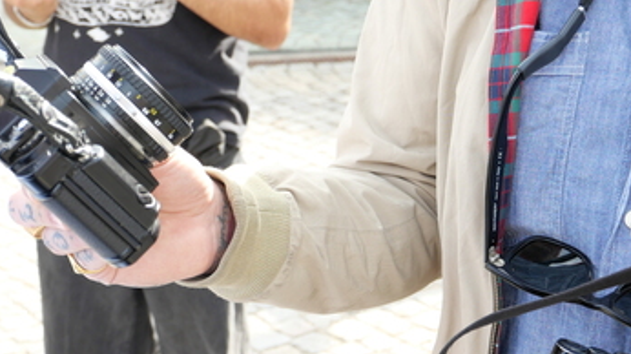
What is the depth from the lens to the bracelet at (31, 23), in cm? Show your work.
Edge pixels: (10, 12), (51, 20)
Physical size across the view ≈ 6.5 cm
Size in the image = sqrt((51 - 10)^2 + (20 - 12)^2) = 42 px
Focal length ≈ 1330 px
Depth = focal length * physical size / size in the image = 1330 * 6.5 / 42 = 205.8 cm
